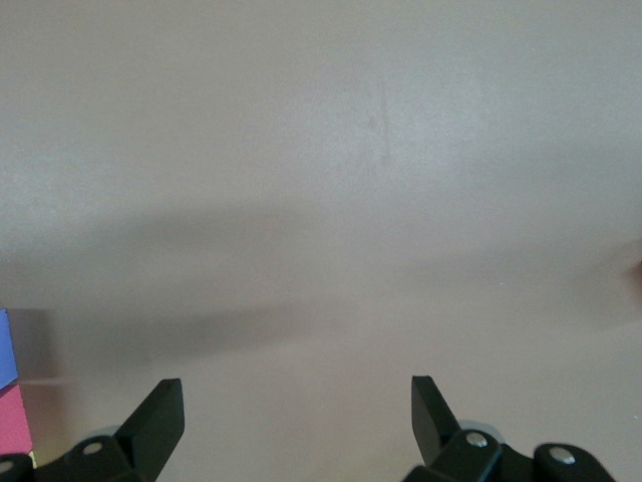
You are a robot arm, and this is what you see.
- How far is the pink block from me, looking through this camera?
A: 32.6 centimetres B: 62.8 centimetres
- A
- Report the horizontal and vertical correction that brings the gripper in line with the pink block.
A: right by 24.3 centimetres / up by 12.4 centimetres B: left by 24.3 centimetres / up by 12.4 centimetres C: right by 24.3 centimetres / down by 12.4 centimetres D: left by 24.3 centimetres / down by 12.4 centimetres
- D
